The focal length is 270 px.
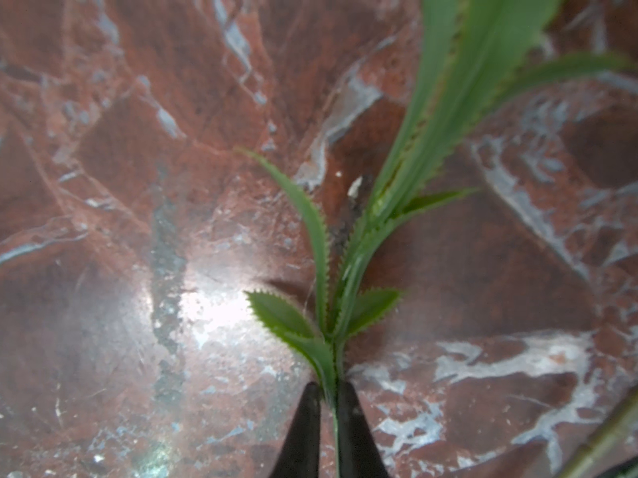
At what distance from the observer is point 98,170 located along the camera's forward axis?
0.250 ft

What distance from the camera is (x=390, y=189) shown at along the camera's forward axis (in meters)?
0.07

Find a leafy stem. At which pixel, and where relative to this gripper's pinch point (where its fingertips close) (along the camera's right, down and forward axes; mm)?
[335,351], offset (4, -15, -4)

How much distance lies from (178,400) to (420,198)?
11.4 cm

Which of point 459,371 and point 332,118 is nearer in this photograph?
point 332,118

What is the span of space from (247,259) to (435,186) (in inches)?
2.27

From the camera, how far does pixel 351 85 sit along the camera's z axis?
0.07 meters

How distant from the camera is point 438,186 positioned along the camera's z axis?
7.2 cm

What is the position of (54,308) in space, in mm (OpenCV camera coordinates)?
(-91, 22, 94)

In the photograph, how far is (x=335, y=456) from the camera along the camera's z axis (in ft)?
0.37

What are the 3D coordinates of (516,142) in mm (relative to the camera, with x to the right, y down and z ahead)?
(50, -23, 66)

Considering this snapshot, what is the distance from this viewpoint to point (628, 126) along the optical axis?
0.208 feet

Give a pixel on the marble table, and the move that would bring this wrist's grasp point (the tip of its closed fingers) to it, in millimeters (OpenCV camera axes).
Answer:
(76, 290), offset (-82, -35, -3)

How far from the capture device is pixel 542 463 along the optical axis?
10.7 cm

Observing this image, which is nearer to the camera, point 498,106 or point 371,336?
point 498,106

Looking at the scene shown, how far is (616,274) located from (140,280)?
0.15m

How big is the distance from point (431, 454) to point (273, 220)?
11.2 cm

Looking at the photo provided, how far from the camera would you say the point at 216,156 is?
7.3cm

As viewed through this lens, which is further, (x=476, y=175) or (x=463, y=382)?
(x=463, y=382)
